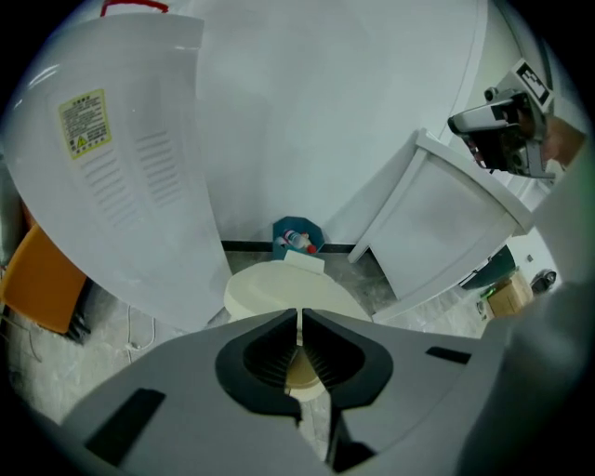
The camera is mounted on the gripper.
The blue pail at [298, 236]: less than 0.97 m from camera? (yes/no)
Yes.
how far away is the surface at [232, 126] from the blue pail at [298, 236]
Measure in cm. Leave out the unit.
47.1
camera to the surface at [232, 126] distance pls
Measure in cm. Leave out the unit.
34.4
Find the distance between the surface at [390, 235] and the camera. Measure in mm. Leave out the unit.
620
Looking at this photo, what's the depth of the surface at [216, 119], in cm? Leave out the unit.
31.5
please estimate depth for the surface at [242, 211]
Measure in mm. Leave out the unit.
593
